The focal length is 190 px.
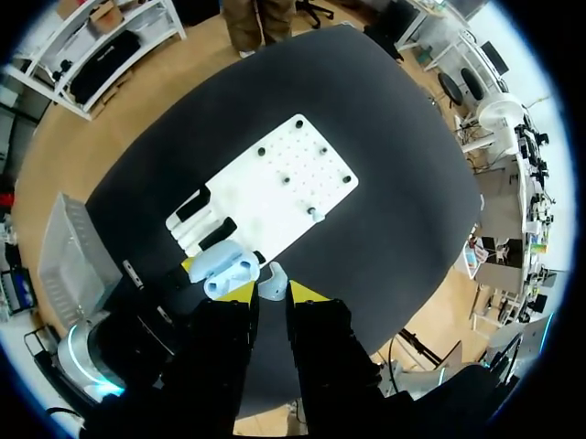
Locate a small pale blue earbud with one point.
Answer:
[273,281]

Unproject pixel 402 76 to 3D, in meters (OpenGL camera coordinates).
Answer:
(0.323, 0.365, -0.339)

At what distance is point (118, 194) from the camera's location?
0.283 meters

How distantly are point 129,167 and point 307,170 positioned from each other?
0.338 metres

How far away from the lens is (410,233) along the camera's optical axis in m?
0.323

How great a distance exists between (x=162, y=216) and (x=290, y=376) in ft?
1.320

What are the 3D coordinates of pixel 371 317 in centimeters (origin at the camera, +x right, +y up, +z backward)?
(17.9, -20.6, -31.3)

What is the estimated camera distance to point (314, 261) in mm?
307

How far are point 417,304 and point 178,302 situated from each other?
495 mm

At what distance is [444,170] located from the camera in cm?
33.6

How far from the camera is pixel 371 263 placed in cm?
31.5

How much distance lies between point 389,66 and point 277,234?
1.687ft

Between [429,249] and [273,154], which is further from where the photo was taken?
[429,249]

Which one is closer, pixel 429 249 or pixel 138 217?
pixel 138 217

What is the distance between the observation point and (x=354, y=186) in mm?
310

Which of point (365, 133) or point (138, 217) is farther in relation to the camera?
point (365, 133)

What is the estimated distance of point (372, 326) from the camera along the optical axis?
313mm

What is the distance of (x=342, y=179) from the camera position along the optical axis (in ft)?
1.012
